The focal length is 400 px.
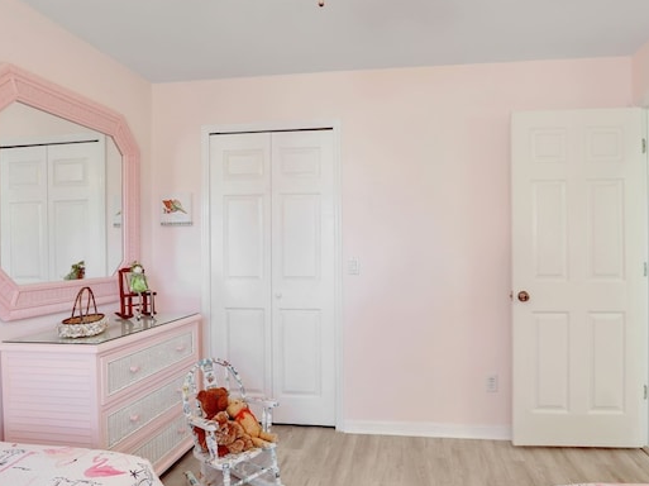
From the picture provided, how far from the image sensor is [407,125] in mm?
2708

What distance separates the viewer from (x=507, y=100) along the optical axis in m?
2.59

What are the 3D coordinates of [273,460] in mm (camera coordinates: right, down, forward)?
(-254, 1117, 2066)

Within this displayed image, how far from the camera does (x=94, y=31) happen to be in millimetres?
2364

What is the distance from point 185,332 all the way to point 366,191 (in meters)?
1.51

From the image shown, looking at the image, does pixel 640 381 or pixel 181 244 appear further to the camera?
pixel 181 244

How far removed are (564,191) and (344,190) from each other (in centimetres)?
142

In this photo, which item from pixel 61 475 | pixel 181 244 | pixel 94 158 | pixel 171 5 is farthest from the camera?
pixel 181 244

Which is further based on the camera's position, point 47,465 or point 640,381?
point 640,381

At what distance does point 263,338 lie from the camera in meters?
2.94

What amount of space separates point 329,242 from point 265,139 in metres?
0.88

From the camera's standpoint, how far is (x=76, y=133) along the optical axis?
95.6 inches

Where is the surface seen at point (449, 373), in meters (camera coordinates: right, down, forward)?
(0.86, 0.89, 2.65)

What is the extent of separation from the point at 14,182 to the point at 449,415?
2840 millimetres

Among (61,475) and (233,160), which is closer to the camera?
(61,475)

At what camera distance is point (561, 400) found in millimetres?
2407

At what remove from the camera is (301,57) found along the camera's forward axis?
2605mm

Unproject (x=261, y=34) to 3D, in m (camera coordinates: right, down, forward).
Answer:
(-0.36, -1.20, 2.34)

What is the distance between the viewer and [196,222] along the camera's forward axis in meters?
3.03

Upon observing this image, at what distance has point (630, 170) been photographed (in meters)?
2.33

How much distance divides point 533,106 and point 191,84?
8.00ft

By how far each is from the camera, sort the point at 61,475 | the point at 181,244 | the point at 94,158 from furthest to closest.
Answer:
the point at 181,244
the point at 94,158
the point at 61,475

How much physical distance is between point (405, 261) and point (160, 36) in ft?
6.67
